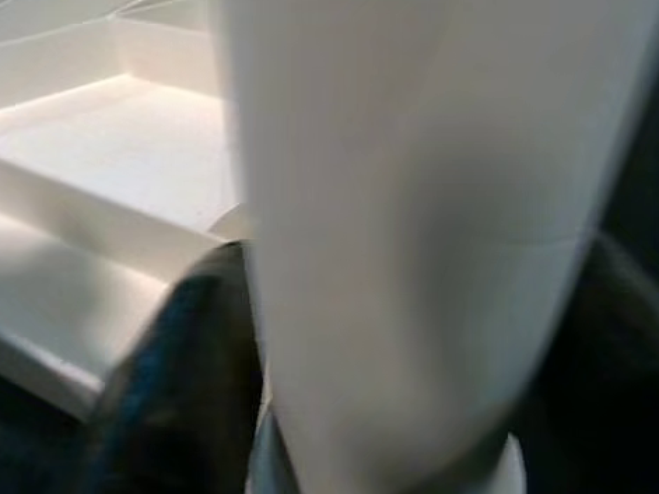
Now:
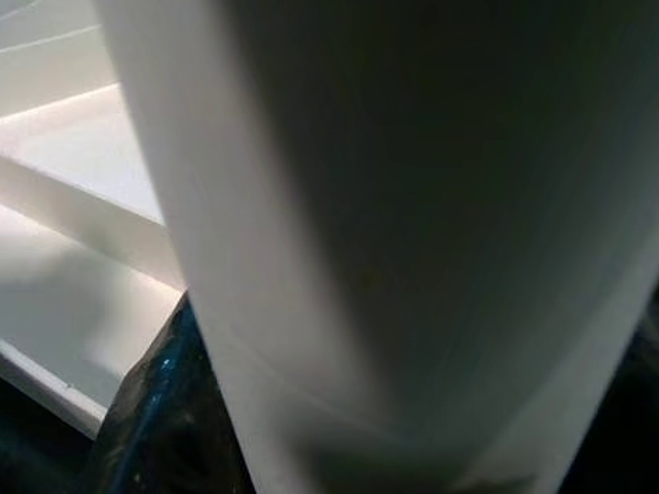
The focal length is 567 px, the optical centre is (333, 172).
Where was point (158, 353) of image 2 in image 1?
on the gripper
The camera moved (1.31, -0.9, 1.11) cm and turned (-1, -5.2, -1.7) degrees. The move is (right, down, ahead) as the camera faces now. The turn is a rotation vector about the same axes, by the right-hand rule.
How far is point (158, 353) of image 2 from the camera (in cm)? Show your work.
Match in image 1: it moves with the camera, so can't triangulate
Depth ~ 6.5 cm
